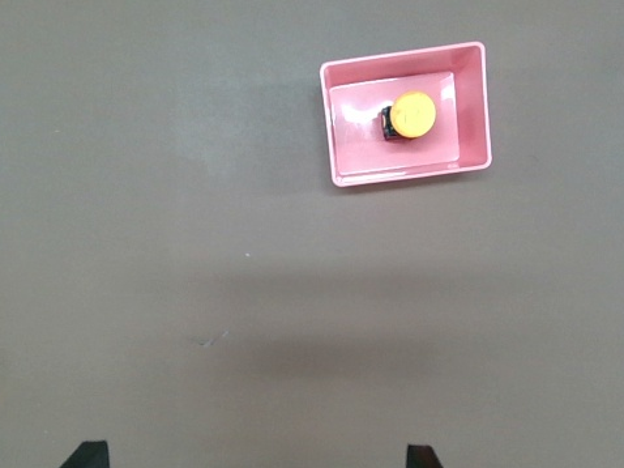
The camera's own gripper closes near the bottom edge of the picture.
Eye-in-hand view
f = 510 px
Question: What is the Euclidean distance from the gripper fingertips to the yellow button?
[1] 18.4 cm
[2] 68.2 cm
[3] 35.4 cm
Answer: 3

